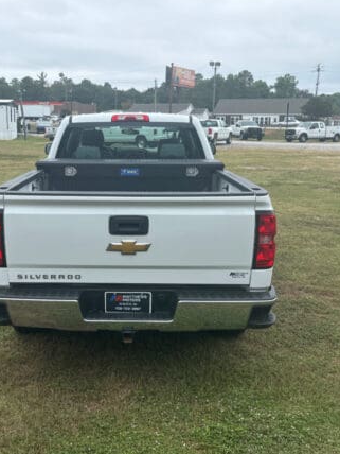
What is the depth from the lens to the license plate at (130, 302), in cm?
309.6
